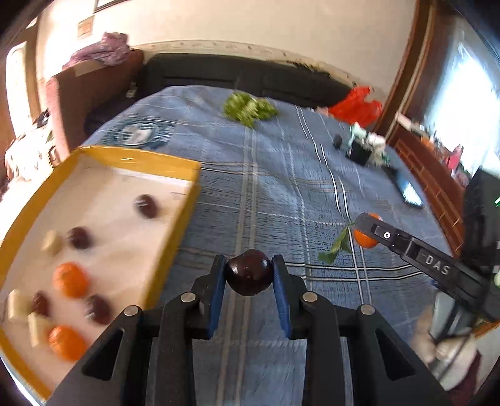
To fit around the dark plum @ (249, 276), the fingers should spread 28 millimeters.
As for the blue plaid bedspread @ (275, 194) and the yellow-rimmed box @ (187, 215), the farther away is the blue plaid bedspread.
From where the picture was taken, the dark headboard @ (237, 72) is about 1150 millimeters away.
